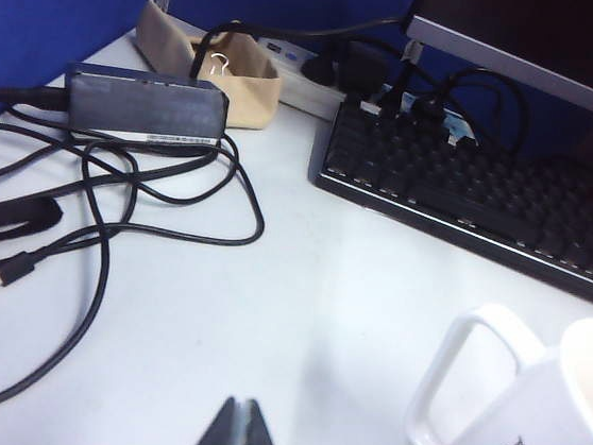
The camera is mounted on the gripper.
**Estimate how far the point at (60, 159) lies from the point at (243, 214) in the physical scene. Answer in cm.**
12.8 centimeters

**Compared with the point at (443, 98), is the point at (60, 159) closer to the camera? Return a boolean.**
True

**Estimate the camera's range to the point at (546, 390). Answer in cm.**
15.1 centimeters

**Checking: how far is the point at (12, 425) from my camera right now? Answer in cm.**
19.5 centimeters

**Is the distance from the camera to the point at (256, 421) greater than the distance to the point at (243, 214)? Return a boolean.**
False

